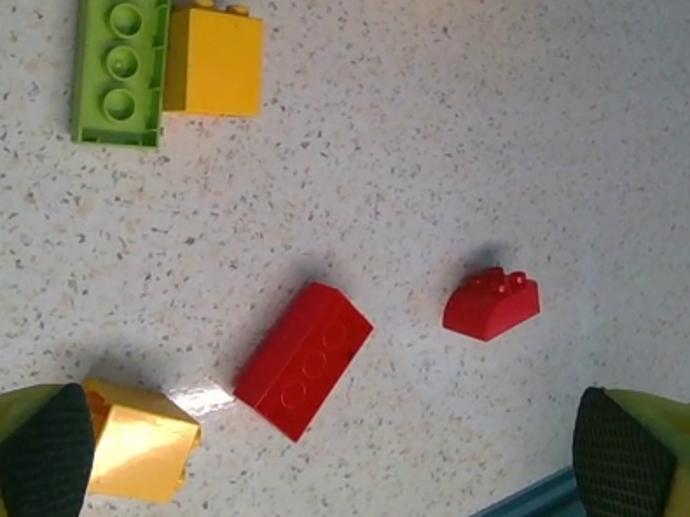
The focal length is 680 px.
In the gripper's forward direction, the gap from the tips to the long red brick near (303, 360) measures 16.3 centimetres.
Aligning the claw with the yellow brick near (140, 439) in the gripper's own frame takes 7.0 centimetres to the left and 12.7 centimetres down.
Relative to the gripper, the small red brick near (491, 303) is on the right.
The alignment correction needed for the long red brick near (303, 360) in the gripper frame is 1.3 centimetres to the left and 13.9 centimetres down.
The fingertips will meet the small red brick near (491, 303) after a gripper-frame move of 8.5 centimetres to the right, 15.7 centimetres down and 22.9 centimetres forward.
